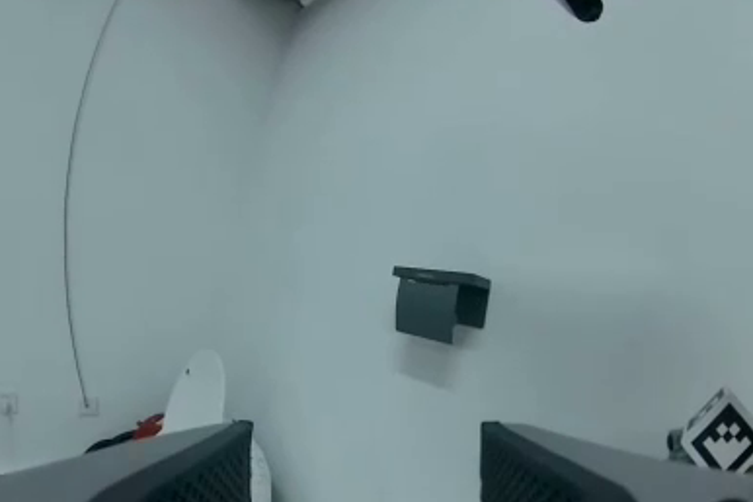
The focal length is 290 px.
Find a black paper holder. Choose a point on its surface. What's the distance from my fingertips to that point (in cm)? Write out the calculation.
Where the fingertips would meet: at (388, 420), depth: about 11.0 cm
Black paper holder: at (439, 301), depth: about 52.9 cm
Ahead = object depth - fingertip depth = 52.9 - 11.0 = 41.9 cm
Right of the fingertips: about 12.2 cm
Down from the fingertips: about -2.4 cm
Distance = sqrt(ahead^2 + right^2 + down^2) = sqrt(41.9^2 + 12.2^2 + (-2.4)^2) = 43.7 cm
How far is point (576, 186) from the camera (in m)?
0.480
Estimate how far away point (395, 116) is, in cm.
79.6
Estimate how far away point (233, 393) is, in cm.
118.9
